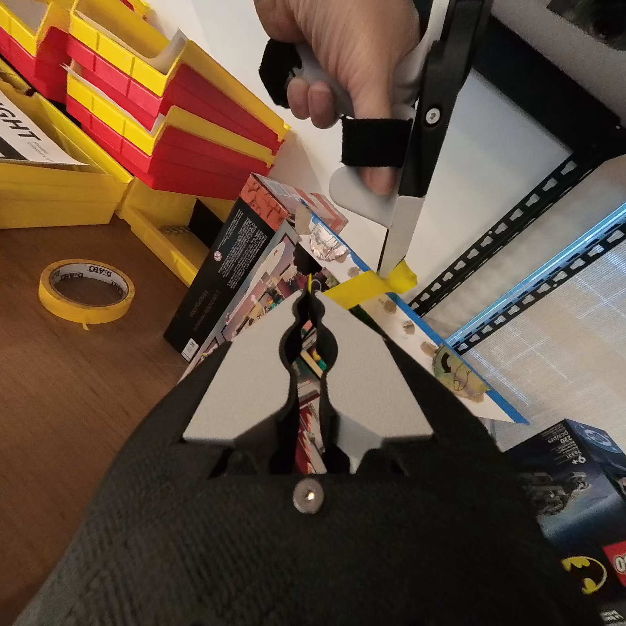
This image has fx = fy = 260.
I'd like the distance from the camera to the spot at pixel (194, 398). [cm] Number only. 7.4
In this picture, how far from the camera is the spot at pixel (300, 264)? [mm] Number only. 214
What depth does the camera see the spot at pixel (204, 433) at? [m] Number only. 0.065
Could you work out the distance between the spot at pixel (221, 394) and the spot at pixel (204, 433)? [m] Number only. 0.012
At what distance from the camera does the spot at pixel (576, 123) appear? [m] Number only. 0.404
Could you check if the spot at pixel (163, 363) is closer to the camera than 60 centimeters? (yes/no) Yes.
